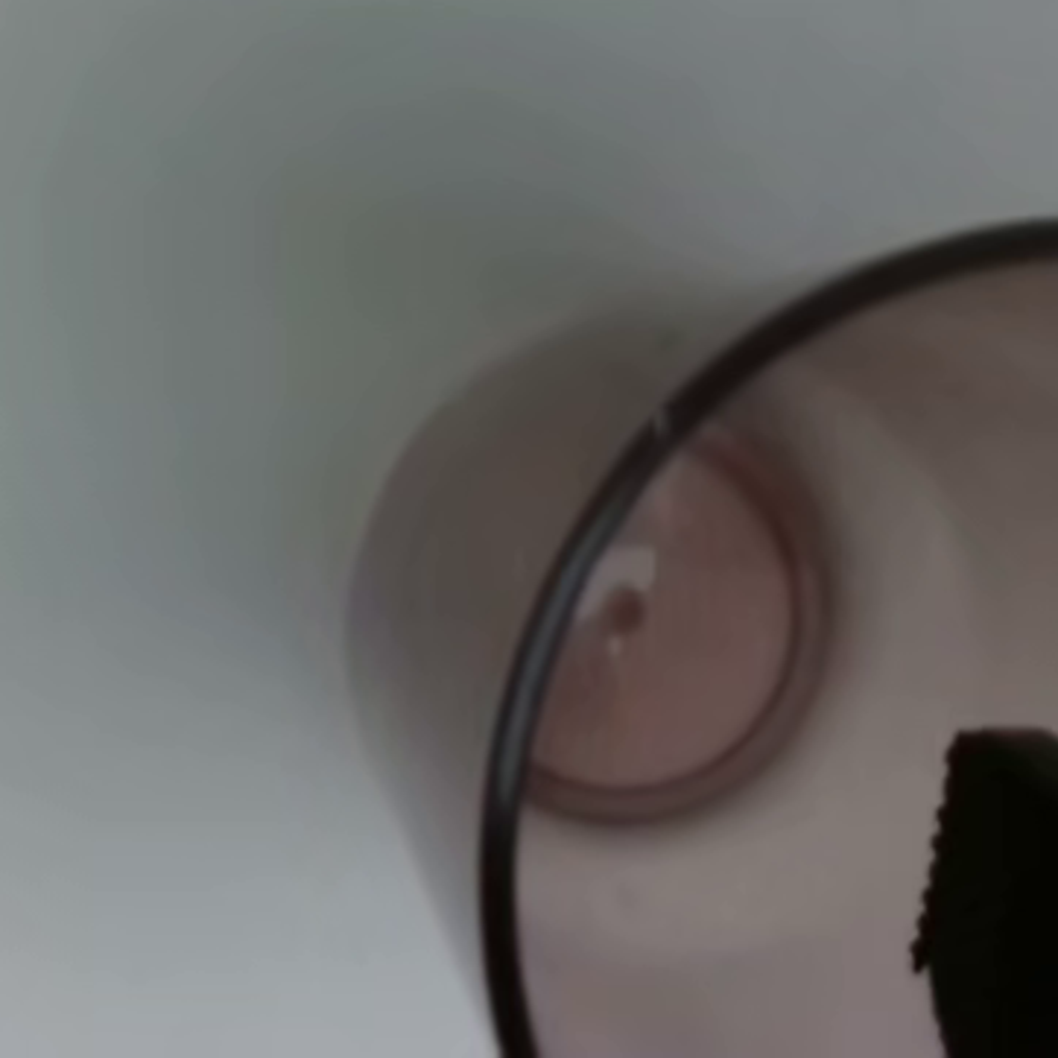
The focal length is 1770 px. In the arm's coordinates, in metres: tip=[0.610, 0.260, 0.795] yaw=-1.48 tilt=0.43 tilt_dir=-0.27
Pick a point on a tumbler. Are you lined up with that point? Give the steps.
Tumbler: at (749, 623)
Going straight down, the gripper lands at: (226, 640)
Error right in the image ≈ 0.058 m
Error up in the image ≈ 0.000 m
Image right, in the arm's axes = (cos(yaw), sin(yaw)) = (cos(-1.48), sin(-1.48)) = (0.091, -0.996)
Image up, in the arm's axes = (-sin(yaw), cos(yaw)) = (0.996, 0.091)
Move = error right × image right + error up × image up = 0.058 × (0.091, -0.996) + 0.000 × (0.996, 0.091) = (0.005, -0.058) m
Goal = tip + move = (0.610, 0.260) + (0.005, -0.058) = (0.615, 0.202) m
Length of the move = √(0.005² + (-0.058)²) = 0.058 m
Lined up (within 0.02 m)? 0.058 ≥ 0.02, so no
